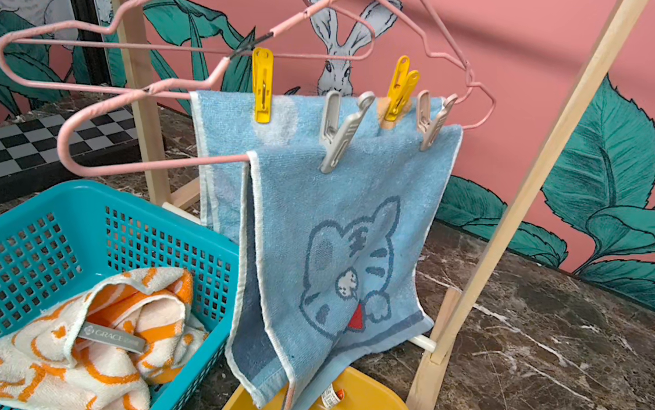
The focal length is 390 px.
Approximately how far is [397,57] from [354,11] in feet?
0.300

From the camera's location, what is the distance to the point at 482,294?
21.54 inches

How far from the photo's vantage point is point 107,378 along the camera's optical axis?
34.6cm

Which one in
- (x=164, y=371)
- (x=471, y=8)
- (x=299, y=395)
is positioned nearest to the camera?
(x=299, y=395)

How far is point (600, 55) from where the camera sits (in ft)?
0.805

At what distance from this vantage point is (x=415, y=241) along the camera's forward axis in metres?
0.415

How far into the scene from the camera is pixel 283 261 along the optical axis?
30.2cm

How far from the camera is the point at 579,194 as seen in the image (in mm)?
588

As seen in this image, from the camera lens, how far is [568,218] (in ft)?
2.003

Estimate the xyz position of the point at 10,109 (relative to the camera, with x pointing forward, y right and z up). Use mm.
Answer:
(762, -585, 161)

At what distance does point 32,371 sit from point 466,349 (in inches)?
18.09

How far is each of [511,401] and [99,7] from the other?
958mm

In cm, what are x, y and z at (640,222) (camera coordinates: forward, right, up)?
(56.5, 47.0, -2.5)

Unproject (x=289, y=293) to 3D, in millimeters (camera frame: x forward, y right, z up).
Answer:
(323, -30, -70)

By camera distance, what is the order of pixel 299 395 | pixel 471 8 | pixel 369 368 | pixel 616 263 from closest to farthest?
pixel 299 395 < pixel 369 368 < pixel 471 8 < pixel 616 263

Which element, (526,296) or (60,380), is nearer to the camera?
(60,380)

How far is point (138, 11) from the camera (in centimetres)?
42.7

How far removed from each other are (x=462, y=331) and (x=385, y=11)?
1.444 feet

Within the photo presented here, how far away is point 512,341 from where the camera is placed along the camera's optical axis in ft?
1.604

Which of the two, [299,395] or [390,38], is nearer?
[299,395]

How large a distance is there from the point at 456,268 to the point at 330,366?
30.0cm

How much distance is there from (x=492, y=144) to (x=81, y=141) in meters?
0.648

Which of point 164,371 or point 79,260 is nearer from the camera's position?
point 164,371
